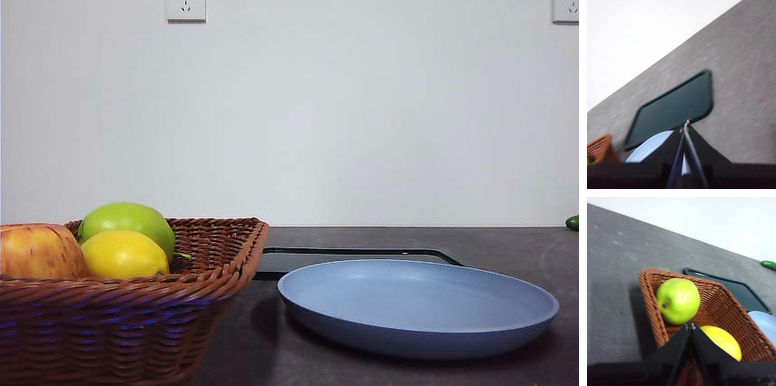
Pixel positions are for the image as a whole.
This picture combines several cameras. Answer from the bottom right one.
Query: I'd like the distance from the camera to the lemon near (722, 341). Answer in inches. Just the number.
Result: 9.1
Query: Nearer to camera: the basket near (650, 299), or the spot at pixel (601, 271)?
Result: basket near (650, 299)
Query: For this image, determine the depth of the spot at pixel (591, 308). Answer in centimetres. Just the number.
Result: 27.3
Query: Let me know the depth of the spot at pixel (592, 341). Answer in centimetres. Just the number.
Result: 23.3
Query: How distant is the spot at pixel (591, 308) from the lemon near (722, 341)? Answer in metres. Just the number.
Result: 0.197
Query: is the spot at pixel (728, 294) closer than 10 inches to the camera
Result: No
